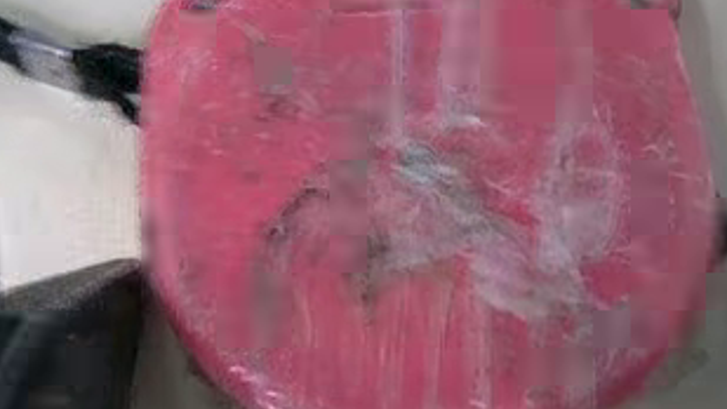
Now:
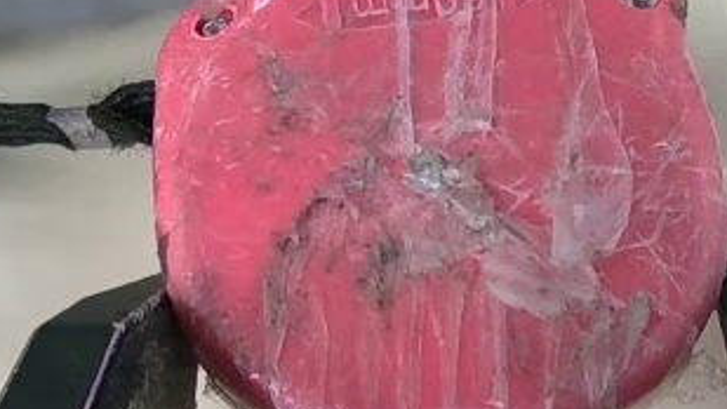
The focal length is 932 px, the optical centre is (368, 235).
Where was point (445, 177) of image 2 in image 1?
moved
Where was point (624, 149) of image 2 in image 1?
moved
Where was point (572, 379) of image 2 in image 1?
moved
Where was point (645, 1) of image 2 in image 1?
moved
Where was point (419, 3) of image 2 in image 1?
moved
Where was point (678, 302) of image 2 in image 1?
moved
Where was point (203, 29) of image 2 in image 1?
moved
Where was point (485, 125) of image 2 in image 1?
moved
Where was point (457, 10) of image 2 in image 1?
moved
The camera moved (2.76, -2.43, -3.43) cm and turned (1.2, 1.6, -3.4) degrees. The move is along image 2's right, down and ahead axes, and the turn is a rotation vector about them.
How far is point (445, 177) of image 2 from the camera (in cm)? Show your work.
In image 1: it moved, so can't triangulate
Estimated depth ≈ 8.9 cm
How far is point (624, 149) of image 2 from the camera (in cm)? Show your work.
In image 1: it moved, so can't triangulate
Estimated depth ≈ 9.0 cm
